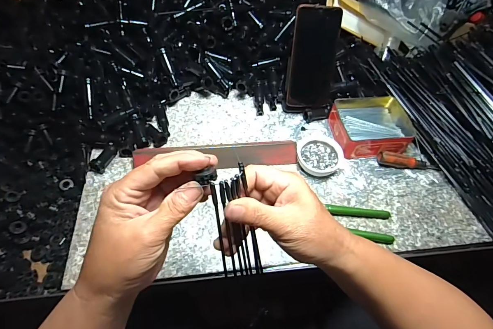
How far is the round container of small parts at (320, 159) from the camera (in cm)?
51.2
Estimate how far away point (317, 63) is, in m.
0.522
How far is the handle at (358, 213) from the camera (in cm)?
46.1
